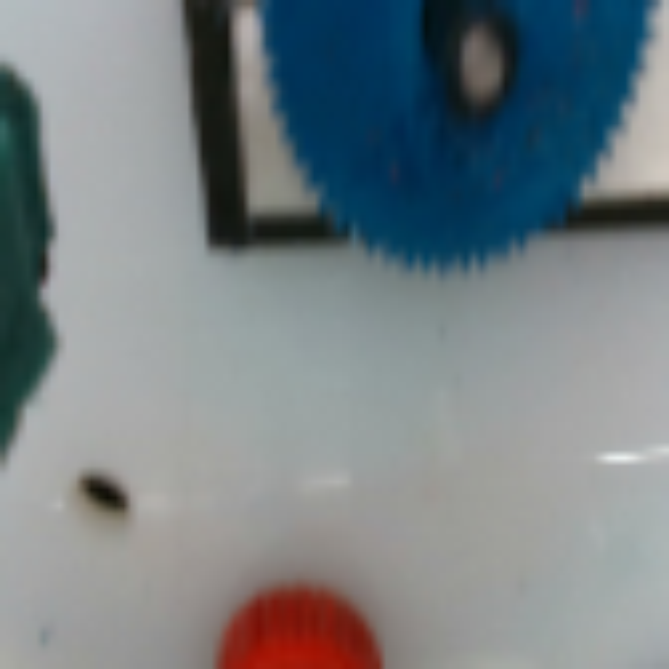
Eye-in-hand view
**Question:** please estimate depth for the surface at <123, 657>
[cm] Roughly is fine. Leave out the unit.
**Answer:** 36

